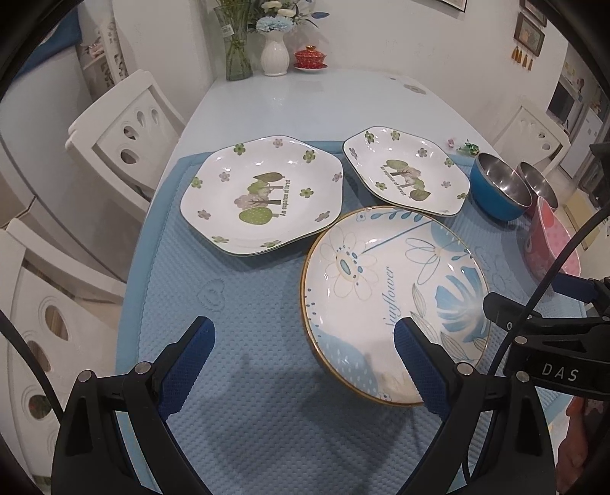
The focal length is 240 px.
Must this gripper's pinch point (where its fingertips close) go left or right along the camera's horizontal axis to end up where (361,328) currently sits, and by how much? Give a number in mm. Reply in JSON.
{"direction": "right", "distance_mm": 53}

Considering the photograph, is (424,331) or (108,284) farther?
(108,284)

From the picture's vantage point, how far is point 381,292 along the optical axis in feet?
0.715

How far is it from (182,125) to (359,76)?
0.581 metres

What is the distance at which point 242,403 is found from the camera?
16.5 cm

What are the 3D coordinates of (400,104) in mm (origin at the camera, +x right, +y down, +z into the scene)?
(259, -394, 486)

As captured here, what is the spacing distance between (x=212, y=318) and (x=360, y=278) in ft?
0.487

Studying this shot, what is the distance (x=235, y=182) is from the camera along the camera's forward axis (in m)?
0.289

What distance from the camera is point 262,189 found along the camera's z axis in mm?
282

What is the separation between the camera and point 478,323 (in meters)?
0.194

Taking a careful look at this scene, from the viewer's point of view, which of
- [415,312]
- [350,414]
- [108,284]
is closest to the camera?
[350,414]

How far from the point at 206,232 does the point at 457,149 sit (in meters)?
0.497

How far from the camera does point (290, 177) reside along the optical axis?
0.968 ft

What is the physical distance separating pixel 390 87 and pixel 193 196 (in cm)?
69.9

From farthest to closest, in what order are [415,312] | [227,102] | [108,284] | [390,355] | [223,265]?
[227,102], [108,284], [223,265], [415,312], [390,355]

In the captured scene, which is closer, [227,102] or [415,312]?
[415,312]

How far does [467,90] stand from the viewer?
67.7 cm

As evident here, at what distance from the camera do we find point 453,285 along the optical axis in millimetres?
221

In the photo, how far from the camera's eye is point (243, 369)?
18.1cm

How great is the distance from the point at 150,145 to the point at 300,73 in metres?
0.516

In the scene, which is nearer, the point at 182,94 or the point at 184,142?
the point at 184,142

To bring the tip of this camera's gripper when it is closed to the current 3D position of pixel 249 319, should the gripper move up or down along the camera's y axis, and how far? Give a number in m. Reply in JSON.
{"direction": "down", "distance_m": 0.025}

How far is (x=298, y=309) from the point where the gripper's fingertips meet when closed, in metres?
0.082

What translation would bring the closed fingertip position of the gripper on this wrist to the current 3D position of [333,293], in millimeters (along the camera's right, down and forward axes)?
(29, 2, 82)

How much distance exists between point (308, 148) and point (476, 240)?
10.32 inches

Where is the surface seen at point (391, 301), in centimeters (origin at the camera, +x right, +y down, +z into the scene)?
(8.7, 4.7, 21.3)

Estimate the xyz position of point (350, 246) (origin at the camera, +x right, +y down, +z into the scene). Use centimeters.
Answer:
(4.9, -0.7, 23.6)
